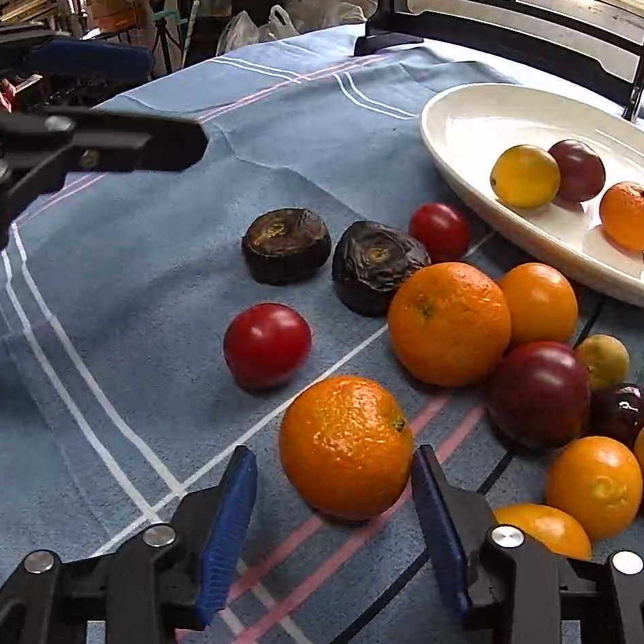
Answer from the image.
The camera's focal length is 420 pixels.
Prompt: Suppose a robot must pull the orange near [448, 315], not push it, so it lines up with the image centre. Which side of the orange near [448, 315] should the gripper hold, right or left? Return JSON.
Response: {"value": "left"}

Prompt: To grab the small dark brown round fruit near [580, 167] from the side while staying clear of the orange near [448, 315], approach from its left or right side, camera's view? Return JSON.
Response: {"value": "right"}

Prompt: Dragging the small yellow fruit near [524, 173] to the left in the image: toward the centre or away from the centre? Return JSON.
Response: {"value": "toward the centre"}

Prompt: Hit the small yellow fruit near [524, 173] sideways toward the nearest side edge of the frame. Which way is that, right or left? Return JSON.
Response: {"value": "right"}

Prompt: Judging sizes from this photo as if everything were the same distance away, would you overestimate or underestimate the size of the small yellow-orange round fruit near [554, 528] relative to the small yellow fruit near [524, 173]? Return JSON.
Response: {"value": "overestimate"}

